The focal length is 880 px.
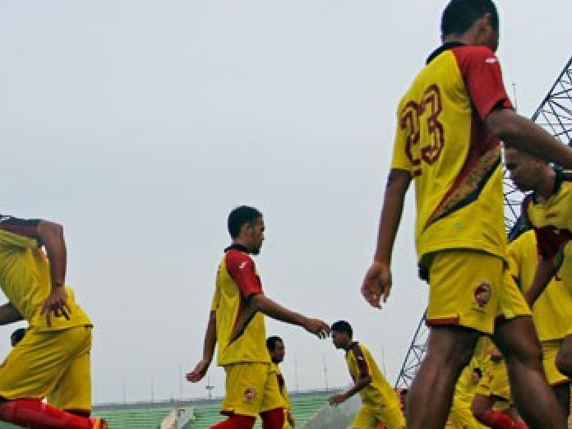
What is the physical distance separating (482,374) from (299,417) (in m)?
30.0

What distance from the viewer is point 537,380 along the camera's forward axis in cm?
396

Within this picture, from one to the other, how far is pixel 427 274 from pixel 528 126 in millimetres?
731

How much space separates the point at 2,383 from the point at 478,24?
3371 millimetres

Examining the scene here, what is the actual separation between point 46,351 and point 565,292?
4167 millimetres

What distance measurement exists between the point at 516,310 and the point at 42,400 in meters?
2.99

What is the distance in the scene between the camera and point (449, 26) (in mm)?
4025

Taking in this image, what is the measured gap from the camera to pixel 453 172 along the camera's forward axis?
147 inches

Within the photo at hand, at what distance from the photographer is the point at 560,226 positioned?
514cm

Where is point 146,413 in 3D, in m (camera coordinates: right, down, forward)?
(-7.31, 10.46, 46.08)

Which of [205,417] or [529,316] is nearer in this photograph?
[529,316]

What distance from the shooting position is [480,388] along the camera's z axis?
9092 millimetres

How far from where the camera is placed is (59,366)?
17.7 ft

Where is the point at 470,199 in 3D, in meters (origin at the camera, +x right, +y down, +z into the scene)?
(0.76, -0.06, 3.65)

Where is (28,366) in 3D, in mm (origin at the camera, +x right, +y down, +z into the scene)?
(-1540, 911, 5238)

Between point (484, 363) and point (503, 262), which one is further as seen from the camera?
point (484, 363)

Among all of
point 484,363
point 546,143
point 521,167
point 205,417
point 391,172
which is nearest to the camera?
point 546,143

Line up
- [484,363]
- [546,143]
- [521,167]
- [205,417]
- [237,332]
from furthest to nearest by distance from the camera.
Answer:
1. [205,417]
2. [484,363]
3. [237,332]
4. [521,167]
5. [546,143]

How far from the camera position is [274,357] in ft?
36.8

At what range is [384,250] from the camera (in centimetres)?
386

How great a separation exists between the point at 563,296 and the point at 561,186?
7.64ft

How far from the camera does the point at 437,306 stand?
3.55 metres
